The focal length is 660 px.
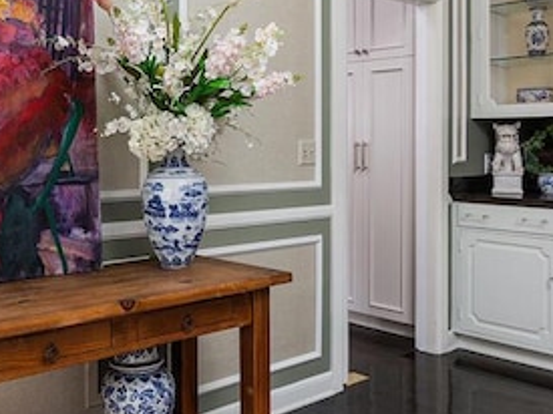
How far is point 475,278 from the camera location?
13.8ft

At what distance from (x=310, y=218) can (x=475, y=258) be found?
54.2 inches

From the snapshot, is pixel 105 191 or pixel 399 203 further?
pixel 399 203

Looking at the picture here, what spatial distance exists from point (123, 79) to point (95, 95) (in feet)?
0.45

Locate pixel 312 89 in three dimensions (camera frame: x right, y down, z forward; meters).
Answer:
(0.17, -0.58, 3.26)

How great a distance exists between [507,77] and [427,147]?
701 mm

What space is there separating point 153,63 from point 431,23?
8.28ft

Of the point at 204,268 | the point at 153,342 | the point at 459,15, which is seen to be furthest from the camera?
the point at 459,15

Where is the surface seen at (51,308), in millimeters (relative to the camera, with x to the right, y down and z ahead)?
(-601, 268, 1743)

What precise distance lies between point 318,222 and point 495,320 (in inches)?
57.1

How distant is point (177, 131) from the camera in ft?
6.95

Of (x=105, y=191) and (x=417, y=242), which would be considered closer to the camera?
(x=105, y=191)

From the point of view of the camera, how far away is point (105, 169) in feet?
7.96

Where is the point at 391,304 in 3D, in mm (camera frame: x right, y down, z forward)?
(748, 636, 4606)

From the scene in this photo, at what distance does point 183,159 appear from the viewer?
2.29 m

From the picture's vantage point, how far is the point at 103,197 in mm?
2427

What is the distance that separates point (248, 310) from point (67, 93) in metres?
0.97

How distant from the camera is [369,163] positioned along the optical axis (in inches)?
183

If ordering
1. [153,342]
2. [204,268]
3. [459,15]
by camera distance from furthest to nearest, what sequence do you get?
1. [459,15]
2. [204,268]
3. [153,342]

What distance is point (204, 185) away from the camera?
2266 millimetres

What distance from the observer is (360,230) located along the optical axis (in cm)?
473

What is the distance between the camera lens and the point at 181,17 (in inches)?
102
